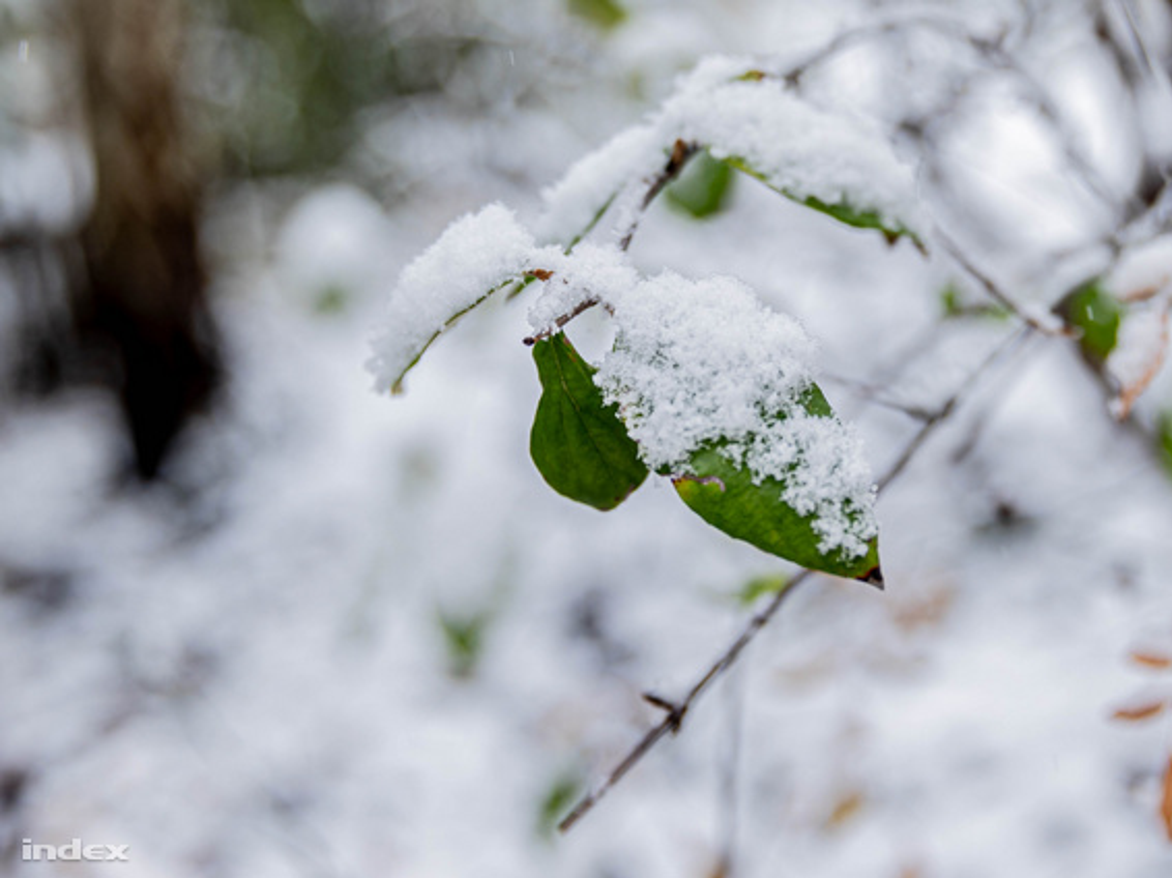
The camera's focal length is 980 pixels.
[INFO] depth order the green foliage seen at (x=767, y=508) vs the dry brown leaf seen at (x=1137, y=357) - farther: the dry brown leaf
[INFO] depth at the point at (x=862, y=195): 20.8 cm
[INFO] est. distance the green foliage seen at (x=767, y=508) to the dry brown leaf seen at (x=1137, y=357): 13.2 cm
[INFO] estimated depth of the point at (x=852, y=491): 17.3 cm
